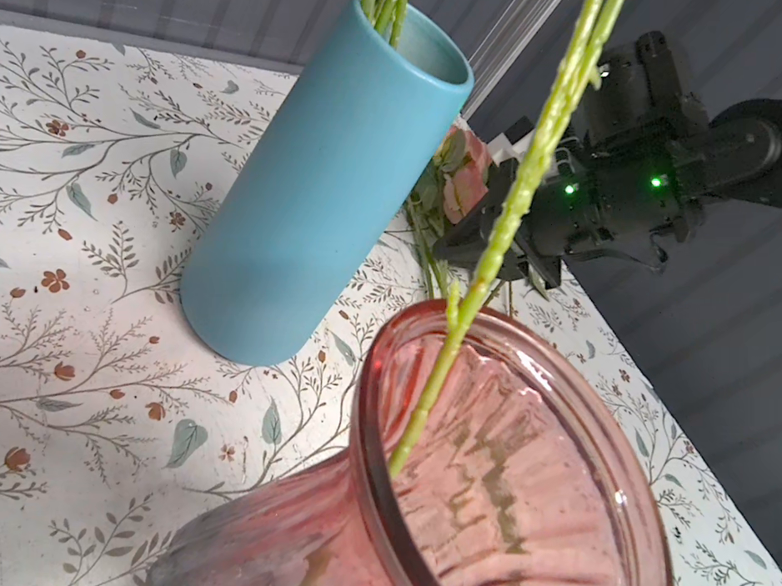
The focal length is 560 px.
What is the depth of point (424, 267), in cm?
55.1
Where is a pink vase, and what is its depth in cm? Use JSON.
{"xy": [552, 508], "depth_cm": 17.4}
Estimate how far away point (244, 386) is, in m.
0.380
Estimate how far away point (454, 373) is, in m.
0.175
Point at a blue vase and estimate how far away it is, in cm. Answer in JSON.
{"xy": [374, 102], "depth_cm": 25.2}
